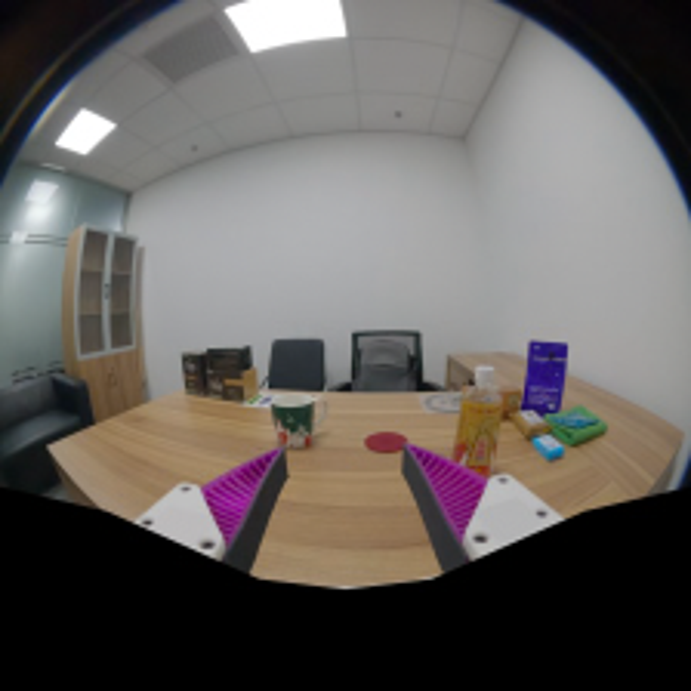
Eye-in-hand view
[request] Is the spot at pixel (350,131) less than 14 feet out from the lens?
[reply] Yes.
[request] Is the spot at pixel (390,288) less than 4 feet out from the lens?
[reply] No.
[request] Is the spot at pixel (158,282) less than 4.9 feet out from the lens?
[reply] No.
